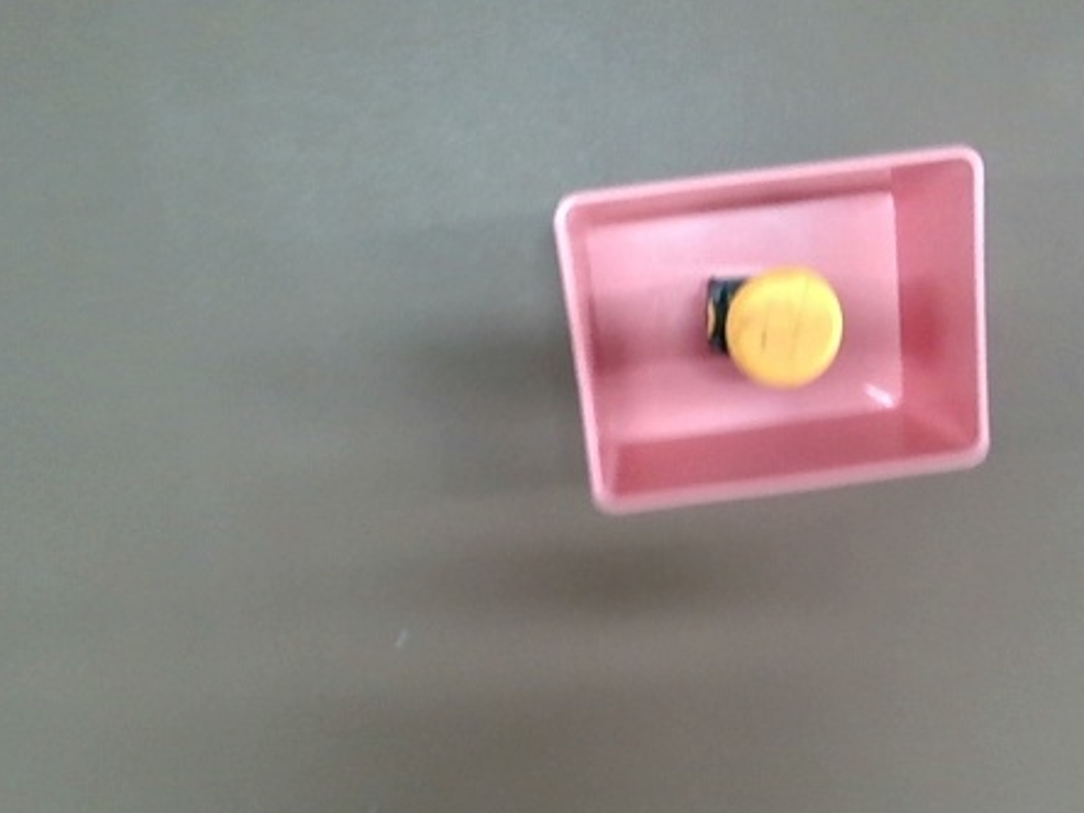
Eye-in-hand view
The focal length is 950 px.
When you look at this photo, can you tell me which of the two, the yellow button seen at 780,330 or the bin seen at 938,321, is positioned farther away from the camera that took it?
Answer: bin
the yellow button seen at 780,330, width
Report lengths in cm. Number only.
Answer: 4.0
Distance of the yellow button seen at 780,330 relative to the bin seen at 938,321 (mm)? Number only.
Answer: 85
